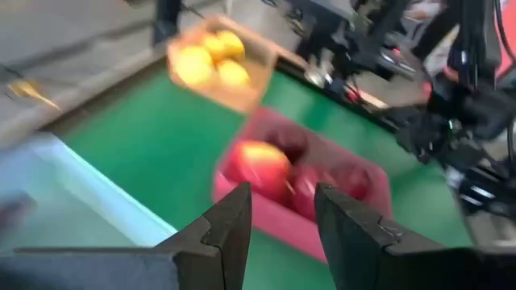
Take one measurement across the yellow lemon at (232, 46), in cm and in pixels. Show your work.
Physical span ≈ 7.0 cm
Edge pixels: (225, 31), (238, 56)
Span in the image = √((238 − 225)² + (56 − 31)²) = 28 px
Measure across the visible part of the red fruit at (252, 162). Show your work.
Physical span ≈ 8.1 cm
Edge pixels: (232, 153), (285, 179)
Span in the image = √((285 − 232)² + (179 − 153)²) = 59 px
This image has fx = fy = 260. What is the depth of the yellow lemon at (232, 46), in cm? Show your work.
Depth = focal length × physical span / span in the image = 260 × 7.0 / 28 = 65.0 cm
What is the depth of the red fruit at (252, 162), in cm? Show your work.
Depth = focal length × physical span / span in the image = 260 × 8.1 / 59 = 35.7 cm
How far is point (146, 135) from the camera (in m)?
0.397
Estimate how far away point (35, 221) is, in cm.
26.6
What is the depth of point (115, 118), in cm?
39.6
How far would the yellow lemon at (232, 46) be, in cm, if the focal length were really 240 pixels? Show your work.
Depth = focal length × physical span / span in the image = 240 × 7.0 / 28 = 60.0 cm
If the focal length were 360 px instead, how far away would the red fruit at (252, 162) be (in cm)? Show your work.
Depth = focal length × physical span / span in the image = 360 × 8.1 / 59 = 49.4 cm
